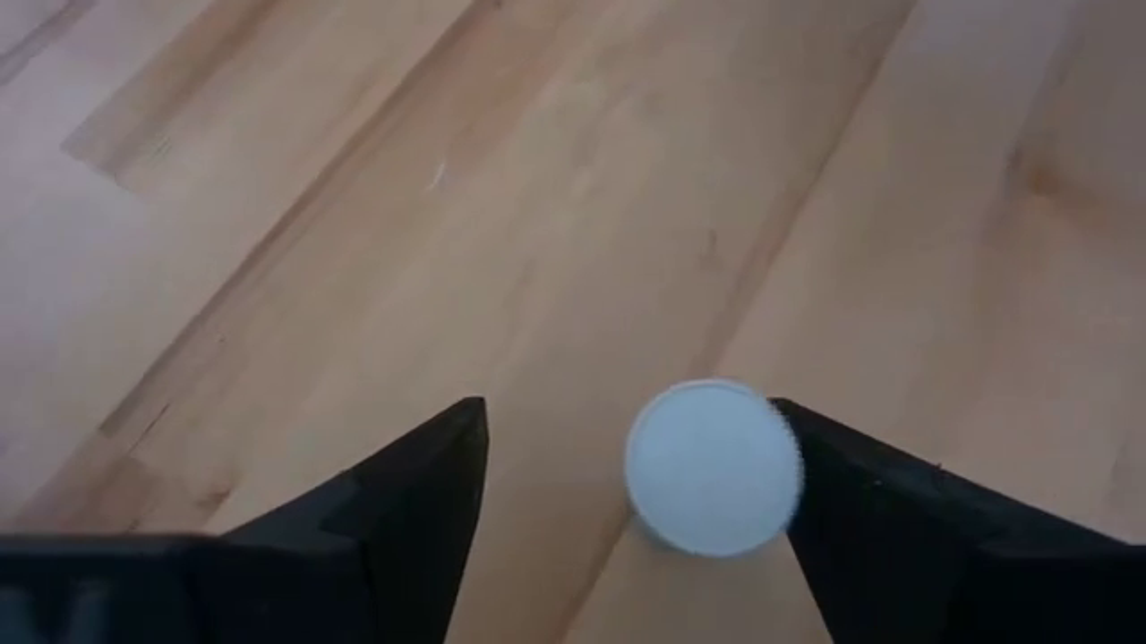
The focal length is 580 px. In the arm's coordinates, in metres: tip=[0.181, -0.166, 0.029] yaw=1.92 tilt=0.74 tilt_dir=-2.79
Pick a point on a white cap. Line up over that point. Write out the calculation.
White cap: at (711, 469)
Spot straight below the gripper: (630, 428)
Error right in the image ≈ 0.012 m
Error up in the image ≈ -0.010 m
Image right, in the arm's axes = (cos(yaw), sin(yaw)) = (cos(1.92), sin(1.92)) = (-0.342, 0.940)
Image up, in the arm's axes = (-sin(yaw), cos(yaw)) = (-0.940, -0.342)
Move = error right * image right + error up * image up = 0.012 * (-0.342, 0.940) + (-0.010) * (-0.940, -0.342) = (0.005, 0.015) m
New position = tip + move = (0.181, -0.166) + (0.005, 0.015) = (0.186, -0.151) m
Distance to move = sqrt(0.005^2 + 0.015^2) = 0.016 m
Already lined up (within 0.02 m)? 0.016 < 0.02, so yes
